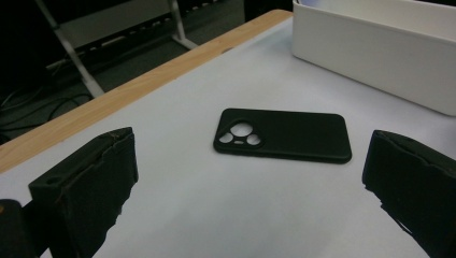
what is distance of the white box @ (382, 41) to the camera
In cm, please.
30.1 centimeters.
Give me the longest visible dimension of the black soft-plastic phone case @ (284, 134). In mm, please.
I make the black soft-plastic phone case @ (284, 134) about 160 millimeters.
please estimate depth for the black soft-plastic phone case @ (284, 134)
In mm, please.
That's 293 millimeters.
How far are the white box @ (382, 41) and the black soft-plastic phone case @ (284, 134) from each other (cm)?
Around 17.8 centimeters.
